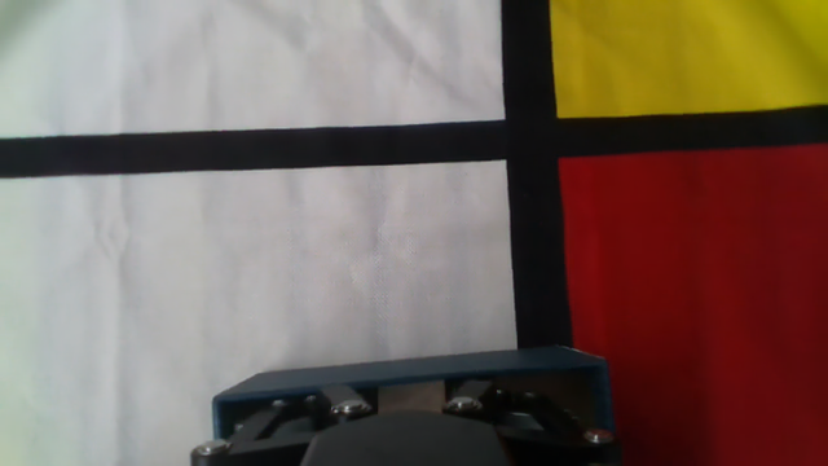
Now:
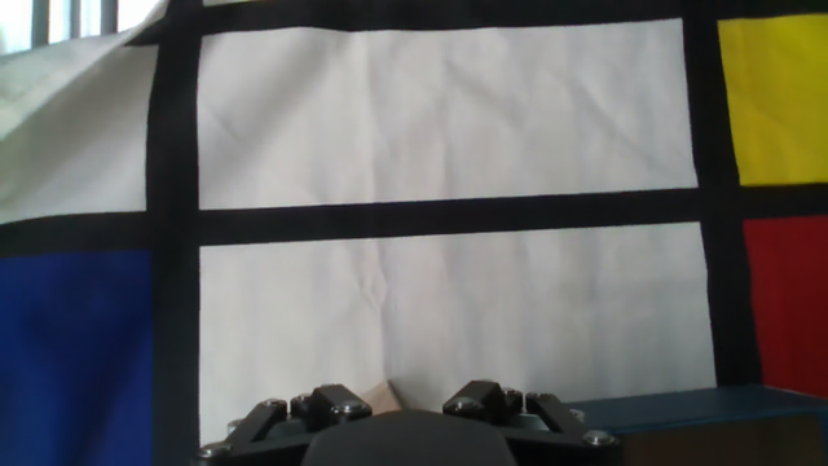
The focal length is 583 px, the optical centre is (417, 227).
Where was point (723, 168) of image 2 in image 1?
[538, 98]
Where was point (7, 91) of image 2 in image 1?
out of view
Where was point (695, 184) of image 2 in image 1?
[502, 116]
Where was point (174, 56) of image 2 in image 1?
out of view
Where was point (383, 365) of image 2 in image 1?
[117, 326]
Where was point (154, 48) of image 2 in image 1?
out of view
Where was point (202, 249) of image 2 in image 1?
out of view
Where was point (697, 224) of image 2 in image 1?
[504, 162]
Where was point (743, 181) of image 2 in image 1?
[560, 113]
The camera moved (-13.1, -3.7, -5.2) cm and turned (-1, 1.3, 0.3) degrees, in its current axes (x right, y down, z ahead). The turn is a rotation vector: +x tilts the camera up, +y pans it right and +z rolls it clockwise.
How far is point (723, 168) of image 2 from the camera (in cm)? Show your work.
Same point in image 1: (538, 98)
Lens distortion: small
Corrected for the turn = (538, 98) rotated by (1, -1.3, -0.3) degrees = (524, 87)
Disparity in x = 524 - 723 = -199 px
Pixels from centre = 524 - 417 = 107 px
Depth = (focal length * move right - pixels from centre * move ahead) / disparity = (583 * (-13.1) - 107 * (-5.2)) / (-199) = (-7637.3 - (-556.4)) / (-199) = -7080.9 / (-199) = 35.6 cm
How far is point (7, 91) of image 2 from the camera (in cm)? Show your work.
Same point in image 1: out of view, so can't triangulate
Depth by eye ≈ 30.5 cm
